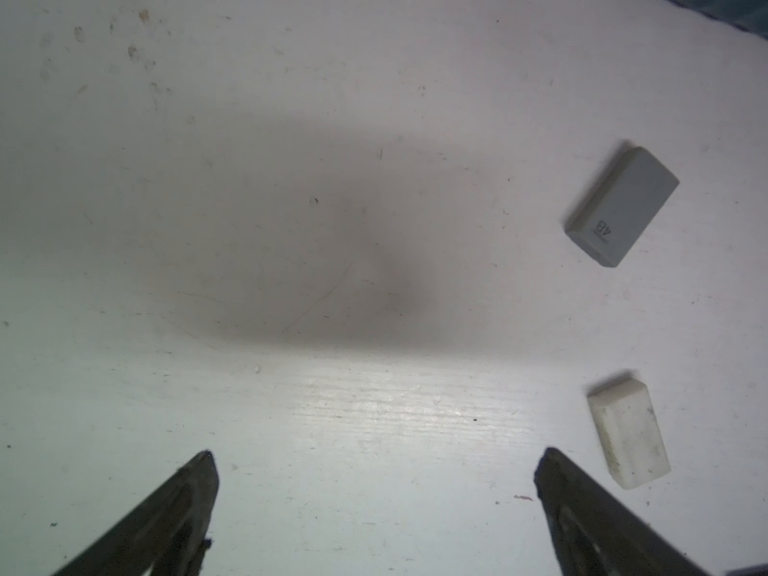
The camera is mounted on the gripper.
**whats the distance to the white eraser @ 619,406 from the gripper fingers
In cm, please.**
12.5 cm.

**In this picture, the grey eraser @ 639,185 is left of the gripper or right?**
Right.

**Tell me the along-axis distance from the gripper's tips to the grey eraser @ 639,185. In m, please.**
0.081 m.

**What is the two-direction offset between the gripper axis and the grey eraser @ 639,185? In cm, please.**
11.3 cm right; 6.1 cm up.

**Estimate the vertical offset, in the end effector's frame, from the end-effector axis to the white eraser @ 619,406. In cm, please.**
2.8 cm down.

